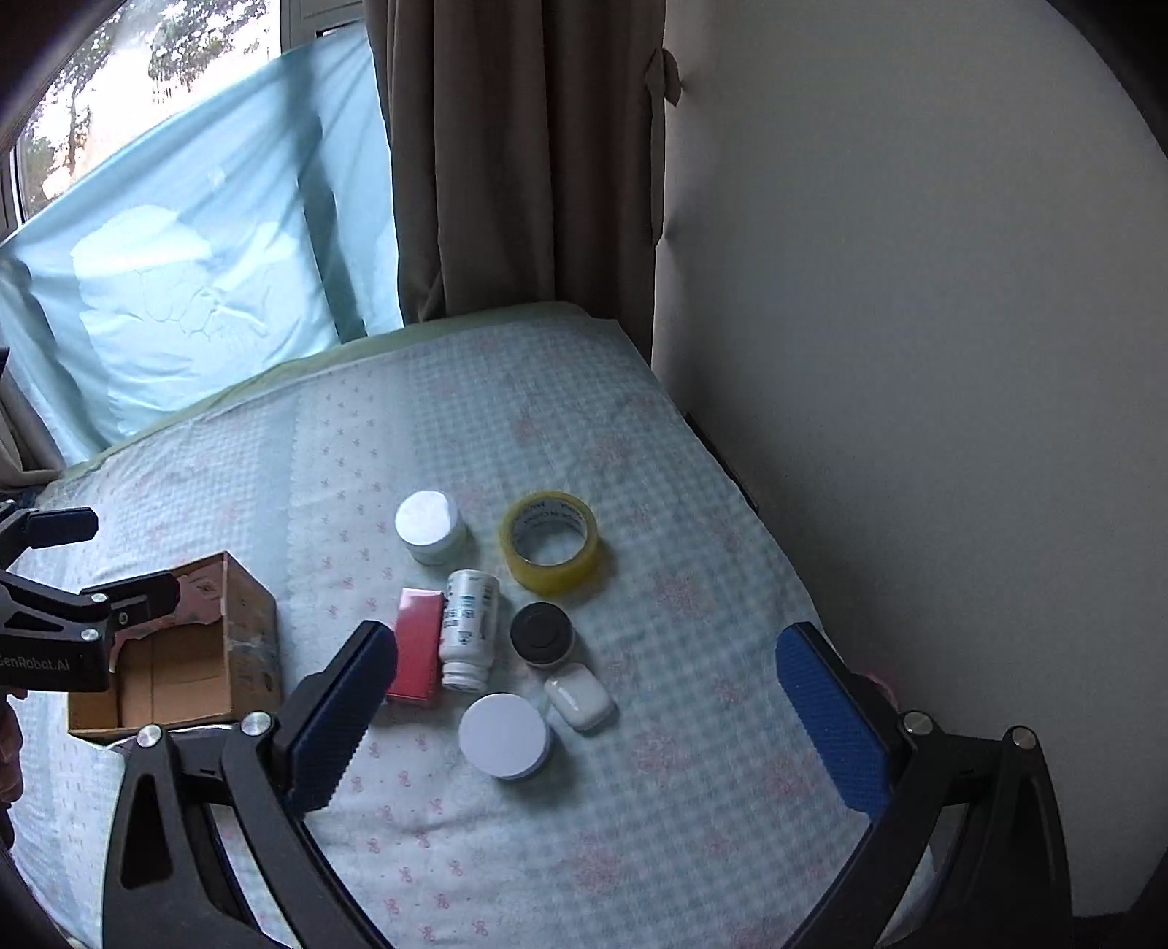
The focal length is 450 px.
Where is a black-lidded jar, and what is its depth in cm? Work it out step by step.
Pixel: (542, 632)
Endpoints: (519, 611), (567, 659)
Span in pixels = √((567 - 519)² + (659 - 611)²) = 68 px
Actual span ≈ 5.9 cm
Depth = focal length · actual span / span in pixels = 450 · 5.9 / 68 = 39.0 cm
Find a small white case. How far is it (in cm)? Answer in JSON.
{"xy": [580, 697], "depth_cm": 35.8}
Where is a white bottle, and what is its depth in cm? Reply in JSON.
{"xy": [467, 628], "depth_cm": 36.8}
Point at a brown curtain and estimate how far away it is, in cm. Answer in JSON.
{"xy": [525, 146], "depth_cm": 56.4}
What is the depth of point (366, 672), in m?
0.09
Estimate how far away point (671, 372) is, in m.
0.87
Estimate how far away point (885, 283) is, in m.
0.35
